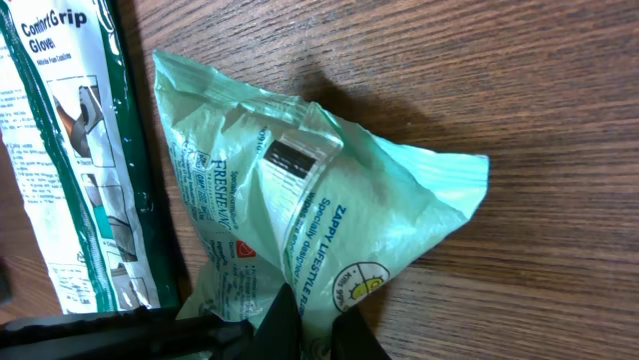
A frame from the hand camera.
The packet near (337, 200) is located 0.039 m from the end effector's fingertips.
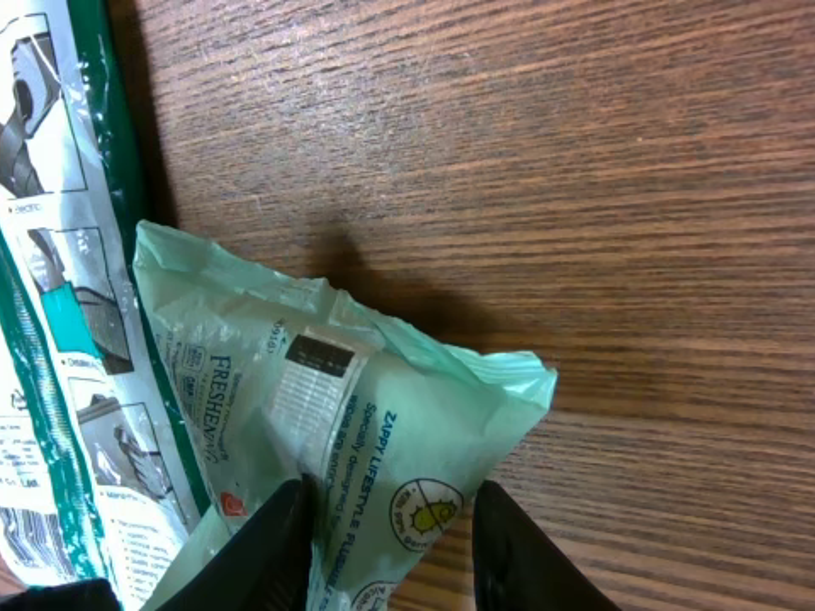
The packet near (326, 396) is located 0.024 m from the end effector's fingertips.
